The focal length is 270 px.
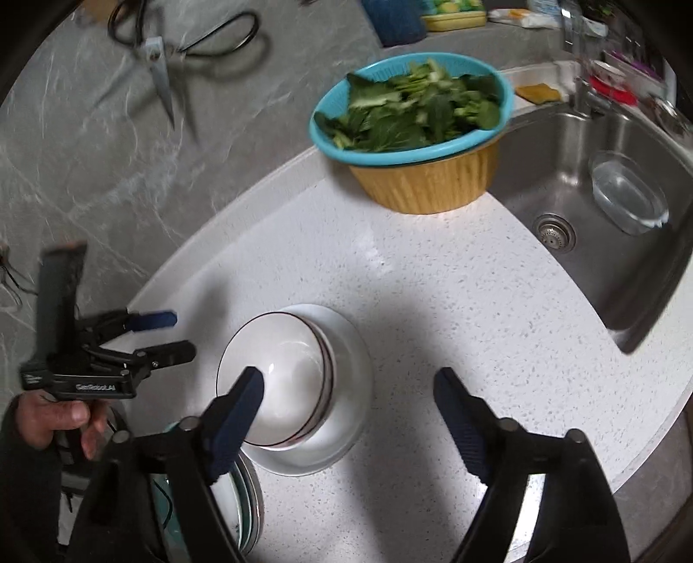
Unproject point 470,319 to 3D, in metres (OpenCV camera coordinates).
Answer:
(0.128, 0.018, 0.252)

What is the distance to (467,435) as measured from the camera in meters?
0.076

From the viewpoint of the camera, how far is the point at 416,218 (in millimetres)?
332

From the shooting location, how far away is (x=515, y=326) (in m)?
0.228

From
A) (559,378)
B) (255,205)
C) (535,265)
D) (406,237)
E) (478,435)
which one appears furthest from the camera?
(255,205)

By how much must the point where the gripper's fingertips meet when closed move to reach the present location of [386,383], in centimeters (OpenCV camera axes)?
(4.1, 4.6, 13.2)

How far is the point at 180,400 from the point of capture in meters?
0.382

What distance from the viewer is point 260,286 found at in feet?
1.310

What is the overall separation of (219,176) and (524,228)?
472 millimetres

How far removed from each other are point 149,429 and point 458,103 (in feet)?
2.375

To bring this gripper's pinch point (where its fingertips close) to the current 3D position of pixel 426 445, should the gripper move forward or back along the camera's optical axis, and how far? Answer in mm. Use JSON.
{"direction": "forward", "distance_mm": 89}

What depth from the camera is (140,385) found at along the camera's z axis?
0.463 m

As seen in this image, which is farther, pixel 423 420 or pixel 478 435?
pixel 423 420

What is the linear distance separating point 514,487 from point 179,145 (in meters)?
0.508

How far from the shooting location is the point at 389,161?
0.752ft

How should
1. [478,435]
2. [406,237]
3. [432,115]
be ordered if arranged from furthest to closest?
[406,237] → [432,115] → [478,435]

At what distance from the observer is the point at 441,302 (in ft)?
0.896

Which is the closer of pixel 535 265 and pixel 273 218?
pixel 535 265

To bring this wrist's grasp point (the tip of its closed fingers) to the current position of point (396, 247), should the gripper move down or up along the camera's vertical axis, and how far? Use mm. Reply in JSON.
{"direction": "up", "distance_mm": 105}

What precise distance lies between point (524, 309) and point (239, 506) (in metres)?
0.398

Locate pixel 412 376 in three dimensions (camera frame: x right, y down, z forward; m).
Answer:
(0.067, 0.074, 0.254)

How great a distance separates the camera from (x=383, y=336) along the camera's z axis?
285mm

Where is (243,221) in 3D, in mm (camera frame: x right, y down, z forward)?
(-194, -154, 464)

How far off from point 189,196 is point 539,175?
30.33 inches

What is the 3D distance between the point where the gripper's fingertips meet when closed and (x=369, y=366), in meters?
0.151

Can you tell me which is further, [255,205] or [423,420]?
[255,205]

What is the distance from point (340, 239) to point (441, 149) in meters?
0.197
